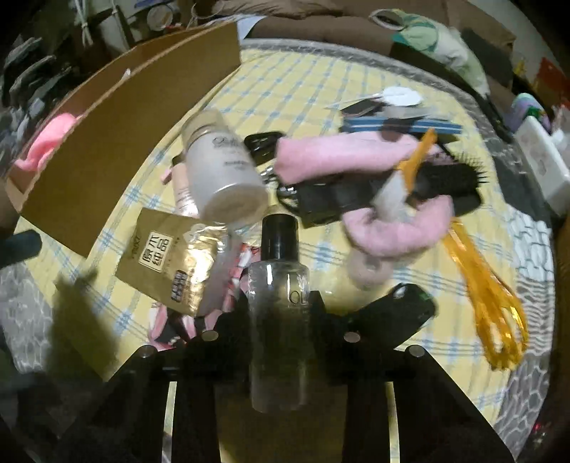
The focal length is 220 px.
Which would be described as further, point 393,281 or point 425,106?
point 425,106

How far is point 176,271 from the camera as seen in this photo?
0.106 meters

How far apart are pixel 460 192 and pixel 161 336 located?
261mm

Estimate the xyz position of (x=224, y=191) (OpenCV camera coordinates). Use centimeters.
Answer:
(-3.0, -2.4, 11.5)

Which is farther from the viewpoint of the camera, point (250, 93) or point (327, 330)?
point (250, 93)

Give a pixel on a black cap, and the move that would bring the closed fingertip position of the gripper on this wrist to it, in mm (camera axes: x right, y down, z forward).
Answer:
(279, 238), offset (-1, -35, -21)

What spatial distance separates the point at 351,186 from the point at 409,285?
7.6cm

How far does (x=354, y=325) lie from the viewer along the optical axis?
107 millimetres

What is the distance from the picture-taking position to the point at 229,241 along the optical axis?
0.112 metres

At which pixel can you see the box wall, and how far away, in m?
(135, 118), 0.148 m

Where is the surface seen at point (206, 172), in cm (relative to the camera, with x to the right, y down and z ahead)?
(-4.4, -3.8, 12.2)

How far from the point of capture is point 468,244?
0.126 metres

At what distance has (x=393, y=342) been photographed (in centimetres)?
9.7

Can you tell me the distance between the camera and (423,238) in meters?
0.107

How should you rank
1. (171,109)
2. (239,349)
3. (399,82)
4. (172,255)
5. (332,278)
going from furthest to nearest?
(399,82)
(171,109)
(332,278)
(172,255)
(239,349)

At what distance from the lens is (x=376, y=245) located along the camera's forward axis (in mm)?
118

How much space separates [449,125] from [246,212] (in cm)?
24.9

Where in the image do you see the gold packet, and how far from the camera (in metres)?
[167, 256], 0.110 metres

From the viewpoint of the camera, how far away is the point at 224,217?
0.435 ft

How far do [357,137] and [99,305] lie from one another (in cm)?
24.5

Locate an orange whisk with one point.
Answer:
(480, 281)
